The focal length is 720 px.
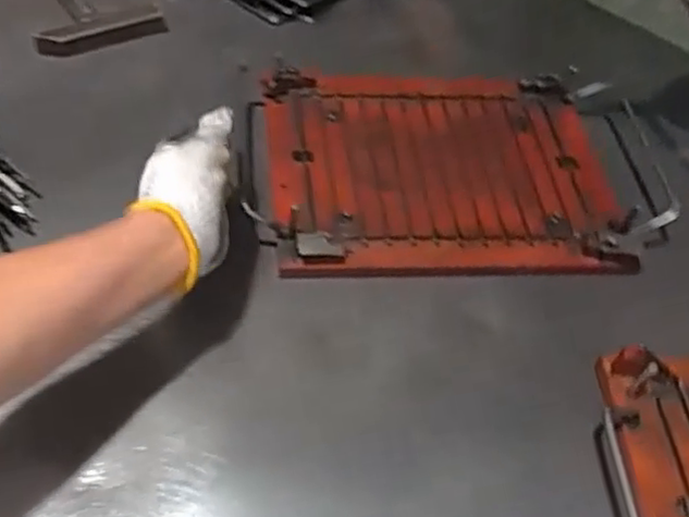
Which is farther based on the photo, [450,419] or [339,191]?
[339,191]

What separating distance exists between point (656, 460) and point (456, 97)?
1.287 ft

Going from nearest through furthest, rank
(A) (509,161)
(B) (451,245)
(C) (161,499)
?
(C) (161,499) < (B) (451,245) < (A) (509,161)

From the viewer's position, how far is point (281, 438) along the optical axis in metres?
0.489

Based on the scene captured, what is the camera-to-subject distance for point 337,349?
539 mm

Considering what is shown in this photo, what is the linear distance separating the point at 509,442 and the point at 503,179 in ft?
0.834

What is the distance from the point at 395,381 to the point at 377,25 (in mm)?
448

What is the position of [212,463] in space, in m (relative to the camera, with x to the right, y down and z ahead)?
(-0.090, 0.139, 0.467)

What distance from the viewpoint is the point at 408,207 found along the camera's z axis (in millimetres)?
630

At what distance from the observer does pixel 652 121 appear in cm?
76.6

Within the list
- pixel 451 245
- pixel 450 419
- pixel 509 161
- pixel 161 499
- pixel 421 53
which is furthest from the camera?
pixel 421 53

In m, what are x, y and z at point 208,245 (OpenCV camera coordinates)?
(-0.089, -0.007, 0.465)

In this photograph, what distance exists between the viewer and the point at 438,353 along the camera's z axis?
540 mm

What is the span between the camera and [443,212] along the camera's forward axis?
0.628 metres

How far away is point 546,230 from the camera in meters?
0.629

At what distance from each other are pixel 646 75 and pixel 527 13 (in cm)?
14.4

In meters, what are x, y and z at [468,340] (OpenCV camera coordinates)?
(0.093, 0.064, 0.550)

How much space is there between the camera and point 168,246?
1.411 ft

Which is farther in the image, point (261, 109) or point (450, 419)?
point (261, 109)

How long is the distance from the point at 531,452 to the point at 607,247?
0.197 meters

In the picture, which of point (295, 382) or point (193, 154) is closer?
point (193, 154)

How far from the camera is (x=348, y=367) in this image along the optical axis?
530 mm

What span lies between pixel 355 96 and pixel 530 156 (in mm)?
172
